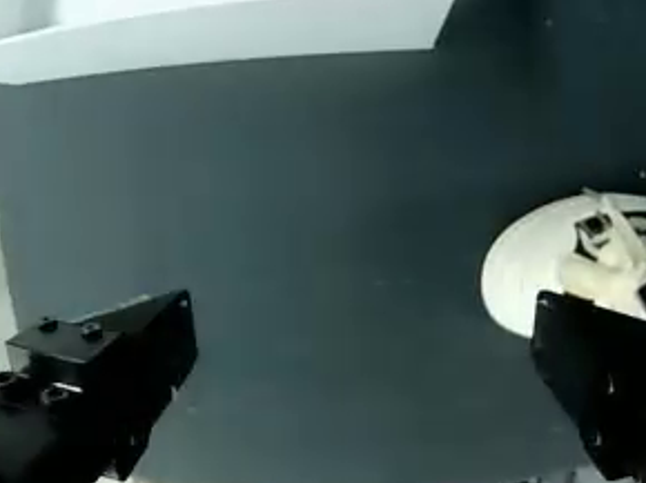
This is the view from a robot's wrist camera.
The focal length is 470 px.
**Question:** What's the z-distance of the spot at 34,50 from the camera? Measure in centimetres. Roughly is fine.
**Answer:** 23 cm

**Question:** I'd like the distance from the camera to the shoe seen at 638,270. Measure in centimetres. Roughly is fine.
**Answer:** 23 cm

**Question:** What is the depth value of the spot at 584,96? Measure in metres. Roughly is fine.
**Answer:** 0.29 m

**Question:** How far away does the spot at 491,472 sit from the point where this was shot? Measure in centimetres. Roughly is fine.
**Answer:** 37 cm

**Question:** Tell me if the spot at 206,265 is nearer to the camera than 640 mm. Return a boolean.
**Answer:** true

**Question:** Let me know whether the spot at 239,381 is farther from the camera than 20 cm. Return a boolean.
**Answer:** true

